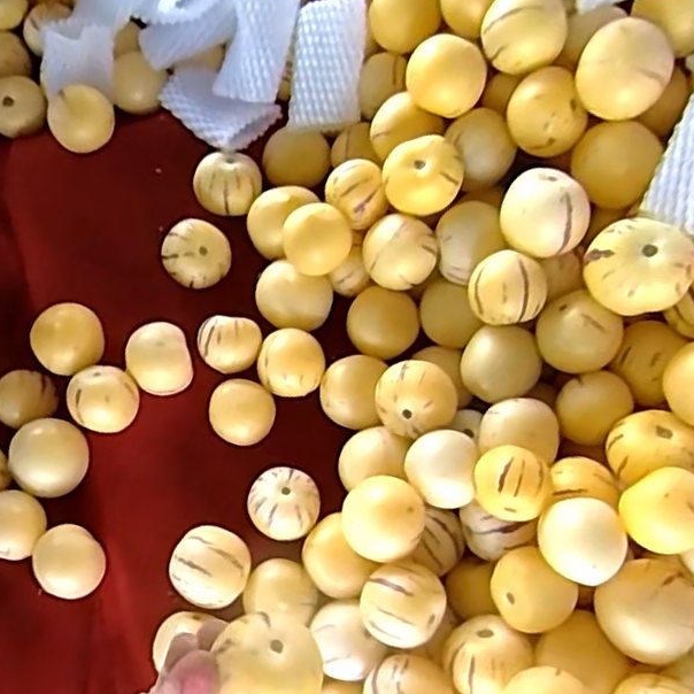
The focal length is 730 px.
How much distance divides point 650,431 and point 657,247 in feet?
0.34

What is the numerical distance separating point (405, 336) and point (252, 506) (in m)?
0.16

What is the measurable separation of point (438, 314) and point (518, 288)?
2.93 inches

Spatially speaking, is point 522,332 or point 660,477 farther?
point 522,332

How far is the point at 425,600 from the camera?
427mm

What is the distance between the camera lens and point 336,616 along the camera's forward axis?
0.45 m

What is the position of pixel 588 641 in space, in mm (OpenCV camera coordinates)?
(145, 177, 437)

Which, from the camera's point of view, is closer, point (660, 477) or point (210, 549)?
point (660, 477)

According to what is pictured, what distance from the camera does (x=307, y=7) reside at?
551mm

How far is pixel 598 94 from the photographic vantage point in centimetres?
47.6

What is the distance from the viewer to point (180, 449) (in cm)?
51.4

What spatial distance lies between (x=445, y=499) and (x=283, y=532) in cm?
10.8

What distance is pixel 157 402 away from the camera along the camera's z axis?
0.52 metres

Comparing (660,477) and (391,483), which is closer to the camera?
(660,477)

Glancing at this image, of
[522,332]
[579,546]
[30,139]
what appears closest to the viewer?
[579,546]

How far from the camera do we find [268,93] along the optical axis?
56.0 centimetres

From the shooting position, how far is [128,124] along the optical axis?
2.024ft

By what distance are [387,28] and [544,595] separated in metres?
0.40

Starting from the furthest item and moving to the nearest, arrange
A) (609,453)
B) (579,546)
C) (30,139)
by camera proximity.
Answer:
(30,139) > (609,453) > (579,546)

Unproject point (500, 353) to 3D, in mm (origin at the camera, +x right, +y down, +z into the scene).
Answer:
(97, 5, 483)

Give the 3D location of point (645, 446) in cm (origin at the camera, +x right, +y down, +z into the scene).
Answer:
(17.3, 5.9, 44.0)

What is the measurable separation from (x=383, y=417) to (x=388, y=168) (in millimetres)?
164

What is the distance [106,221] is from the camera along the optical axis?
22.87 inches
